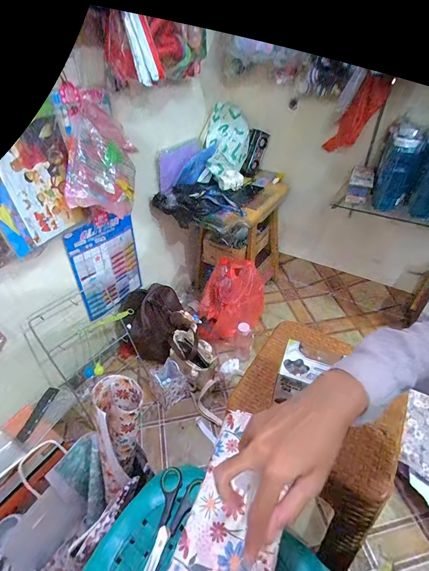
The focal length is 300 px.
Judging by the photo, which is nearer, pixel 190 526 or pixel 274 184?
pixel 190 526

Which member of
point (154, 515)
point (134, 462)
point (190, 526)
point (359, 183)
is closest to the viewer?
point (190, 526)

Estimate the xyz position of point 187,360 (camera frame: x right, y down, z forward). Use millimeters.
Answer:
(-94, 262, 1023)

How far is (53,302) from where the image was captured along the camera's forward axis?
90.1cm

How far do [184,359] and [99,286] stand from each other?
0.377 meters

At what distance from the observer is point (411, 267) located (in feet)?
3.923

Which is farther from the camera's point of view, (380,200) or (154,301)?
(154,301)

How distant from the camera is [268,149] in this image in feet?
5.177

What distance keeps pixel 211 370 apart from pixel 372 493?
60.1 centimetres

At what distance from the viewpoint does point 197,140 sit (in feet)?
3.629

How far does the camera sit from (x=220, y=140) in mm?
1066

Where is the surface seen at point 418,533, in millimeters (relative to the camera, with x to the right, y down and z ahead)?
(513, 622, 741)

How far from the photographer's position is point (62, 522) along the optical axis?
63.8 centimetres

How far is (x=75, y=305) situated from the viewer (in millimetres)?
957

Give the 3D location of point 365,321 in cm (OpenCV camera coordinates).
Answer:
(70.0, 16.7, 137.1)

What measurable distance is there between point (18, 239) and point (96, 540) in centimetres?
59.9

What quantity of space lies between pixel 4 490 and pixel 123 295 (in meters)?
0.636

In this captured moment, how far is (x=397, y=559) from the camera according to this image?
0.709 m

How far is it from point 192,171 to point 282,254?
2.069 feet

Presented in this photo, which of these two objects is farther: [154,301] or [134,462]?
[154,301]

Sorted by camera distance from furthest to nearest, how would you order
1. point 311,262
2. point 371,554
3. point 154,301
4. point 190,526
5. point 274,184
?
point 311,262
point 274,184
point 154,301
point 371,554
point 190,526

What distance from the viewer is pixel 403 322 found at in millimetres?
1349

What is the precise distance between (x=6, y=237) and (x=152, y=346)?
656 millimetres
